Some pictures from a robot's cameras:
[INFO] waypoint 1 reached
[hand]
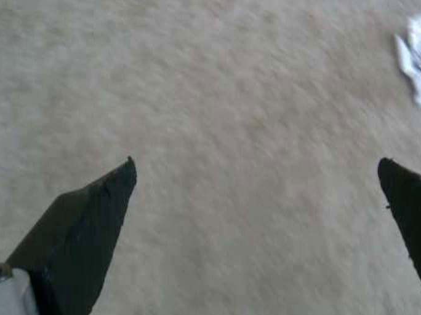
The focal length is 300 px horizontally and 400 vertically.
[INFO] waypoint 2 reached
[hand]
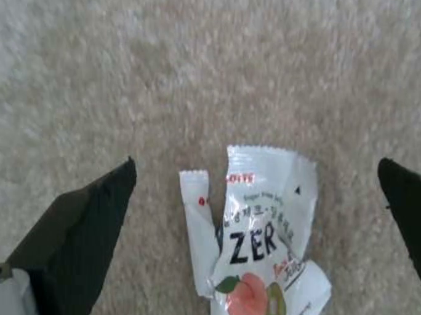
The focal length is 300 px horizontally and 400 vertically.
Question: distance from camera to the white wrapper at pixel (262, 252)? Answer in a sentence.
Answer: It's about 14.0 cm away.

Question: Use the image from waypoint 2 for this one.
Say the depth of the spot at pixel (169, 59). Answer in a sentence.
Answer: The depth is 16.6 cm.

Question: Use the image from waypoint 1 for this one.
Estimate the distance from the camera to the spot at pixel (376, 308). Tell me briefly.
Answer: Approximately 24.7 cm.

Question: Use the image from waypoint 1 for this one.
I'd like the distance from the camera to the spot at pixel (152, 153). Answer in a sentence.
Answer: The spot at pixel (152, 153) sits about 27.6 cm away.

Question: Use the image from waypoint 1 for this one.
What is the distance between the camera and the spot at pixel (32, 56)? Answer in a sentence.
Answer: The camera is 29.6 cm from the spot at pixel (32, 56).

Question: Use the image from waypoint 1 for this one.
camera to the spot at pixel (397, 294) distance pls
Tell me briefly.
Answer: Maybe 25.1 cm.

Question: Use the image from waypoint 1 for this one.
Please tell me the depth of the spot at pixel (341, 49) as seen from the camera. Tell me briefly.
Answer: About 32.6 cm from the camera.

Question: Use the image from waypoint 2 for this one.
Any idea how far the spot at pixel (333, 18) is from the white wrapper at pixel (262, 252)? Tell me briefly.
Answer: Roughly 9.9 cm.

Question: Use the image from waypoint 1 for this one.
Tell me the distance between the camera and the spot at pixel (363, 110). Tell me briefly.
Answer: Close to 30.5 cm.

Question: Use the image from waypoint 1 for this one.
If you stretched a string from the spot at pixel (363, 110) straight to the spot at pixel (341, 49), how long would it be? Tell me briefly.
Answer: About 5.9 cm.

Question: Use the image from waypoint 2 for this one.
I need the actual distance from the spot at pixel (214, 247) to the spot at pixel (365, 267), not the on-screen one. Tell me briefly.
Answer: approx 7.4 cm

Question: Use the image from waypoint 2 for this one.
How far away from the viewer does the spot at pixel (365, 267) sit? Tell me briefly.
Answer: Close to 13.7 cm.

